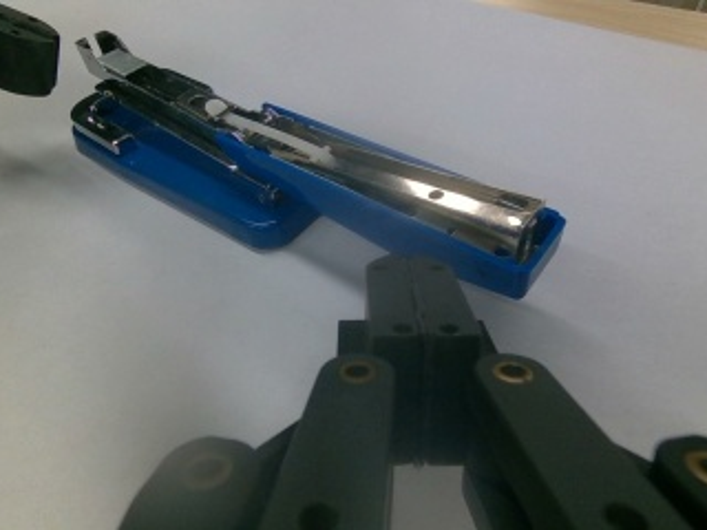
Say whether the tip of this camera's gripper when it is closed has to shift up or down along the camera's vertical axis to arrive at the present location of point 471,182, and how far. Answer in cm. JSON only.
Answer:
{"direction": "up", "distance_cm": 2.8}

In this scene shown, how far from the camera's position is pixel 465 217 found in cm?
12.0

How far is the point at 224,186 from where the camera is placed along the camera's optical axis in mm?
178

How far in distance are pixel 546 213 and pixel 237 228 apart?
0.337 feet

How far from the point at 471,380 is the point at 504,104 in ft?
0.595

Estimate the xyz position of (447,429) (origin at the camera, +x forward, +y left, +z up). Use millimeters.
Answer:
(75, -15, -26)

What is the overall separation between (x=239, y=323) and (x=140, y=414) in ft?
0.122

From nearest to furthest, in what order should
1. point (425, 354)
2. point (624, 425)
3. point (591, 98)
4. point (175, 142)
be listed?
1. point (425, 354)
2. point (624, 425)
3. point (175, 142)
4. point (591, 98)

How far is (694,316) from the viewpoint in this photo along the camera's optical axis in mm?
138

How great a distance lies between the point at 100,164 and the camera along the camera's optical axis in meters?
0.213

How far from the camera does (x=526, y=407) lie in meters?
0.060

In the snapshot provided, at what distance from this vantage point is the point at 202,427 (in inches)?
5.13

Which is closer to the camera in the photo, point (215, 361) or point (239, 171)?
point (215, 361)

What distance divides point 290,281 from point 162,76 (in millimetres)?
105

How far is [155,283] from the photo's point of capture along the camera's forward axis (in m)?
0.165

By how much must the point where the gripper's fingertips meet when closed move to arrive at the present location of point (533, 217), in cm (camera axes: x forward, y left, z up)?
(0.2, -3.2, 1.8)

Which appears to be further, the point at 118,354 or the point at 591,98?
the point at 591,98

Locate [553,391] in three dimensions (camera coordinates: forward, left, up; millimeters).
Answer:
(63, -27, -17)

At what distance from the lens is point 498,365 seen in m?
0.069

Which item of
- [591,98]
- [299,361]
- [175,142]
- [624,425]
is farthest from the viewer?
[591,98]

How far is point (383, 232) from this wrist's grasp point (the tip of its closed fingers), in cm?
3.0

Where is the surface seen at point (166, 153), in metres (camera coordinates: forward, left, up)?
(0.193, 0.075, 0.045)

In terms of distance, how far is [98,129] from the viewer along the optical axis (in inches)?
7.99

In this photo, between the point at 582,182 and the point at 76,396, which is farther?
the point at 582,182

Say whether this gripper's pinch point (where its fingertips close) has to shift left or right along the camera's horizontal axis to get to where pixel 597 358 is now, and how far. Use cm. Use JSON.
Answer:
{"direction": "right", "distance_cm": 5.7}

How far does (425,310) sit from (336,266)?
0.278ft

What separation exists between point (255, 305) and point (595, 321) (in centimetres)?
10.4
